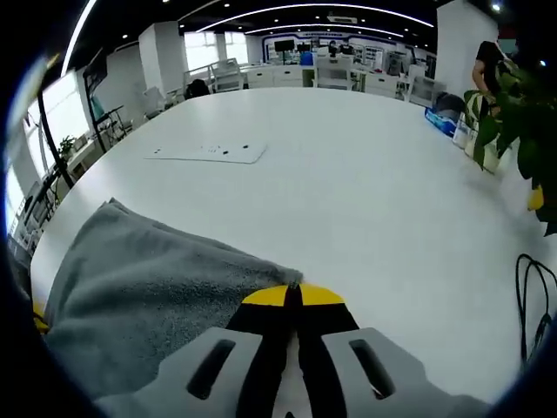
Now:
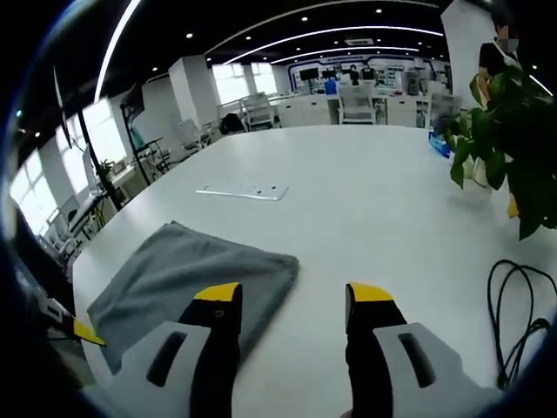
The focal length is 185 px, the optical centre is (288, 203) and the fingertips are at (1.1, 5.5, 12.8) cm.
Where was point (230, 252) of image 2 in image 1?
[176, 253]
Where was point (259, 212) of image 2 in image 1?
[227, 178]
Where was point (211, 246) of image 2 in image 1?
[149, 241]
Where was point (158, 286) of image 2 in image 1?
[91, 302]
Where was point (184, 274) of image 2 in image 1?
[113, 289]
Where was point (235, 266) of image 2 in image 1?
[177, 278]
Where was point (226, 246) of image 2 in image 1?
[175, 238]
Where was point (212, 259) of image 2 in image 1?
[150, 265]
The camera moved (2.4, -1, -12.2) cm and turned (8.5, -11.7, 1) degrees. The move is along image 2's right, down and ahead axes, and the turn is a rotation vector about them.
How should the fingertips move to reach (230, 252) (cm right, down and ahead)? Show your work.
In image 1: (176, 253)
Lens distortion: large, but it mostly cancels out here
Without the rotation = (176, 253) rotated by (-8.5, 11.7, -1) degrees = (219, 279)
Parallax in y = 279 − 252 = 27 px
Pixels from centre = 279 − 203 = 76 px
Depth = (focal length × move down − pixels from centre × move ahead) ÷ parallax = (185 × (-1) − 76 × (-12.2)) ÷ 27 = (-185 − (-927.2)) ÷ 27 = 742.2 ÷ 27 = 27.5 cm
Right of the camera ≈ -9.3 cm
Down from the camera ≈ 7.8 cm
Offset = (right, down, depth) − fingertips = (-9.3, 7.8, 27.5) − (1.1, 5.5, 12.8) = (-10.4, 2.3, 14.7) cm
Is that point where the fingertips would close? no
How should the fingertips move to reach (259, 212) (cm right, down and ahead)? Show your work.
In image 1: (227, 178)
Lens distortion: small
Without the rotation = (227, 178) rotated by (-8.5, 11.7, -1) degrees = (267, 207)
Parallax in x = 267 − 259 = 8 px, too small to triangulate
Depth ≈ 36.0 cm
Right of the camera = (x − centre x) × depth ÷ focal length = (259 − 288) × 36.0 ÷ 185 = -5.6 cm
Down from the camera = (y − centre y) × depth ÷ focal length = (212 − 203) × 36.0 ÷ 185 = 1.8 cm
Offset = (right, down, depth) − fingertips = (-5.6, 1.8, 36.0) − (1.1, 5.5, 12.8) = (-6.7, -3.7, 23.2) cm
Is that point where the fingertips would close? no
